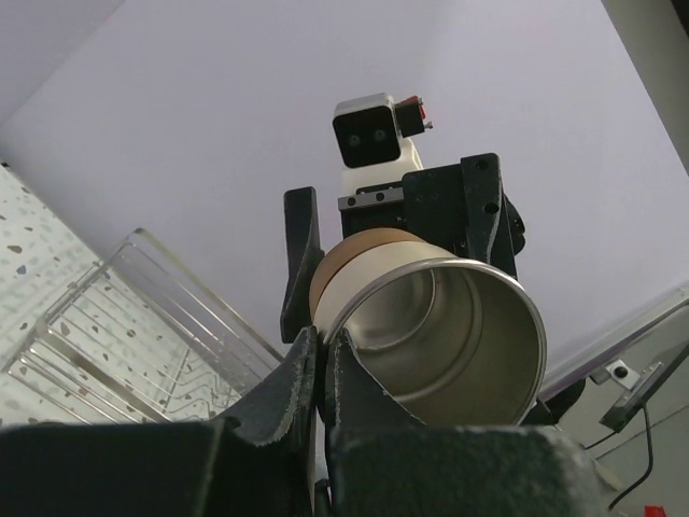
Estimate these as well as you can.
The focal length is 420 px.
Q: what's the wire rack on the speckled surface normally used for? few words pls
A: Holding or draining dishes.
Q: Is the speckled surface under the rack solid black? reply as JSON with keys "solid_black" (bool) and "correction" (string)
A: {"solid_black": false, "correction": "The surface is white with scattered grey and brownish speckles."}
Q: Tell me the distance from the camera to the cup located at <441, 323>. (Unit: m) A rough figure will do. Answer in JSON.
A: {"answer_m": 0.19}
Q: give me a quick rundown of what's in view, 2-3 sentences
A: A metal-lined cup with a tan band at its base is held by a black gripper on another robot arm, with the wrist camera's own dark fingers at its rim. A wire rack sits on a speckled white surface to the left. Behind it all is a plain pale panel, with some hardware and a black cable at the lower right.
